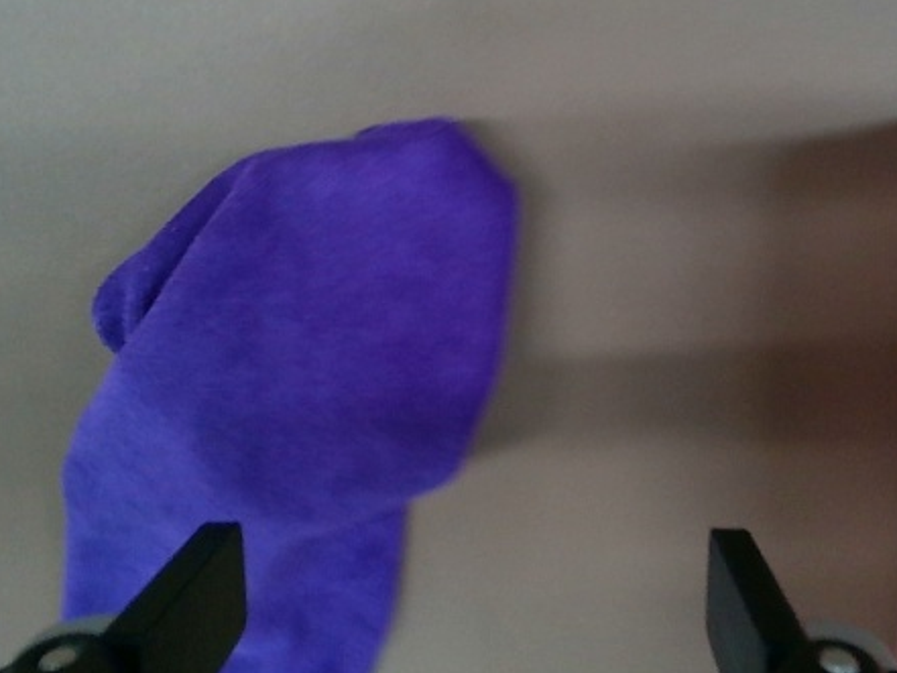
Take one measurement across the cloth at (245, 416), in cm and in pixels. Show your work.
Actual span ≈ 10.7 cm
Edge pixels: (99, 389), (463, 457)
Span in pixels = sqrt((463 - 99)^2 + (457 - 389)^2) = 370 px
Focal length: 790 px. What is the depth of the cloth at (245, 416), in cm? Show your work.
Distance = focal length * actual span / span in pixels = 790 * 10.7 / 370 = 22.8 cm
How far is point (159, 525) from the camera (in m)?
0.240
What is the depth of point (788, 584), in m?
0.288
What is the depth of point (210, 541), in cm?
13.8
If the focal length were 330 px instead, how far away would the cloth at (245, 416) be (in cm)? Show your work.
Distance = focal length * actual span / span in pixels = 330 * 10.7 / 370 = 9.5 cm
